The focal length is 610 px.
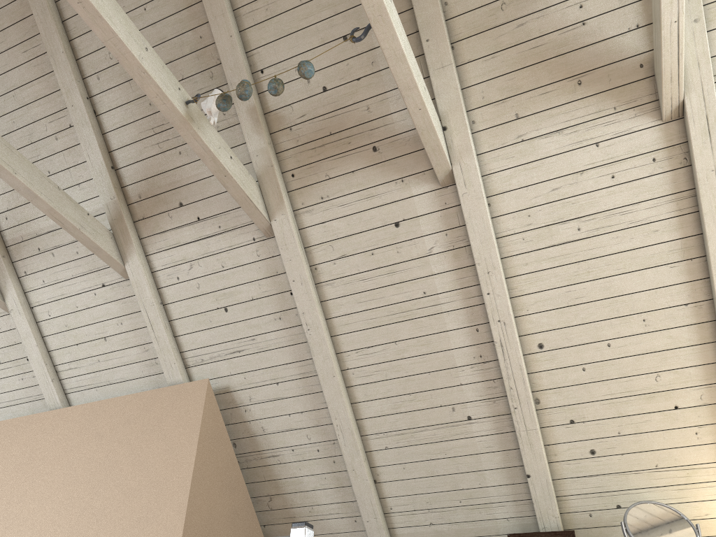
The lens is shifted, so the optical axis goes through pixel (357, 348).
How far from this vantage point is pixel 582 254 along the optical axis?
1.76 meters

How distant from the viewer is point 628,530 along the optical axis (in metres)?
1.71

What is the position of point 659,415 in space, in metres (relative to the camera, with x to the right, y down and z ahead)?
(0.89, 0.20, 1.83)

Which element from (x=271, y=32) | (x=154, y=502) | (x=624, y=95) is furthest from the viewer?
(x=154, y=502)

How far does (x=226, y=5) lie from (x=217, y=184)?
525 millimetres

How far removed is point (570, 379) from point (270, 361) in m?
1.00

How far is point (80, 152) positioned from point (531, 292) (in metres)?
1.61

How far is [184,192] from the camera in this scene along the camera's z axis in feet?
6.82

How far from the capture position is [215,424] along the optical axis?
2176 mm

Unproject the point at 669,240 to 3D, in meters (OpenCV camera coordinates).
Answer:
(0.85, -0.30, 1.68)

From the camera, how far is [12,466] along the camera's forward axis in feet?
7.86

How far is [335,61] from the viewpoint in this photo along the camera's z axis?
5.94ft

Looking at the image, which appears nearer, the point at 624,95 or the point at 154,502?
the point at 624,95

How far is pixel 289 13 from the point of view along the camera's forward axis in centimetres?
181

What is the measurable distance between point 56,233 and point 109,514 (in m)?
1.05

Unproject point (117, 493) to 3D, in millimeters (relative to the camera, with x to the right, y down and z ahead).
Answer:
(-824, 496, 2105)

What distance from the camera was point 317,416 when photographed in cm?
218

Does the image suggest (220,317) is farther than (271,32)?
Yes

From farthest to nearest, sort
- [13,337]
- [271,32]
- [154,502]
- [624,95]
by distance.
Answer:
[13,337] > [154,502] > [271,32] > [624,95]

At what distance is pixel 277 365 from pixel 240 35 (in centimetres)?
106

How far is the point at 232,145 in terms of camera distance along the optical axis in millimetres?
1979

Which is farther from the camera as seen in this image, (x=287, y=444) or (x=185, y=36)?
(x=287, y=444)

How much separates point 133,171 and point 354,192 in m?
0.80
